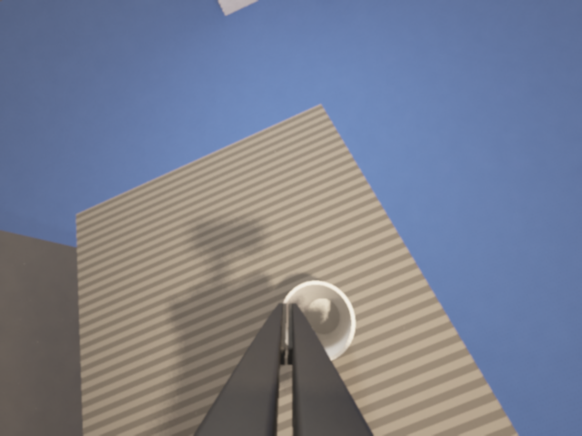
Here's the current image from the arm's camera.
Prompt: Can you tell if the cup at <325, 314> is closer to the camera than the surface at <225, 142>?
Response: yes

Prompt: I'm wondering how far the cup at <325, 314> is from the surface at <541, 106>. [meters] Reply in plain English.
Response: The distance from the surface at <541, 106> to the cup at <325, 314> is 1.70 m.

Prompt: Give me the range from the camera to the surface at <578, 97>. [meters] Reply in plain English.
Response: The camera sees the surface at <578, 97> at a depth of 1.25 m.

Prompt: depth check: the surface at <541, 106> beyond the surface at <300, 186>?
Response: yes

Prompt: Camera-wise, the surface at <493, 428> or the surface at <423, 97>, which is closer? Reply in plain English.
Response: Between the surface at <423, 97> and the surface at <493, 428>, the nearer to the camera turns out to be the surface at <493, 428>.

